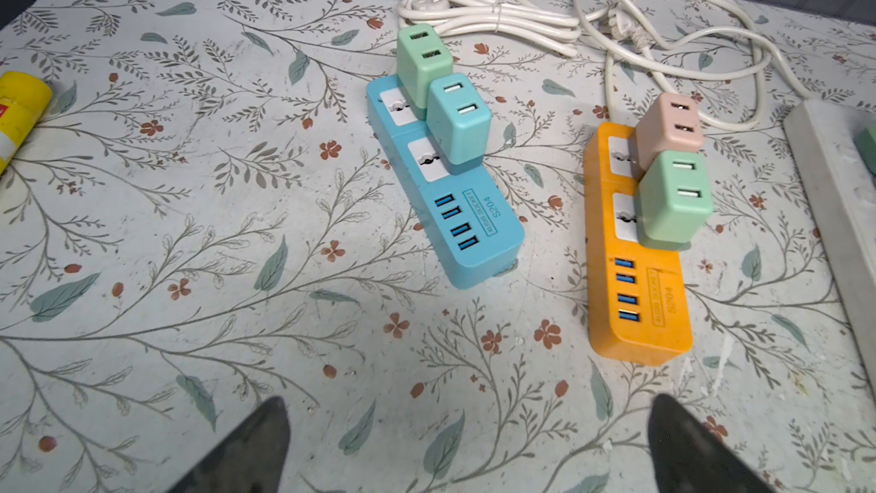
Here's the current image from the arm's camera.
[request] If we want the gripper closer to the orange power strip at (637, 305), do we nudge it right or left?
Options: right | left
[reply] right
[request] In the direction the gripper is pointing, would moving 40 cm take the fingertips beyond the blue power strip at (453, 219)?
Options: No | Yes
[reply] Yes
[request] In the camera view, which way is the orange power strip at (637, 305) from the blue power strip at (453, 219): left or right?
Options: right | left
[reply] right
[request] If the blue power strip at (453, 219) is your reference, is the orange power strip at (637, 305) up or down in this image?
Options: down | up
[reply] down
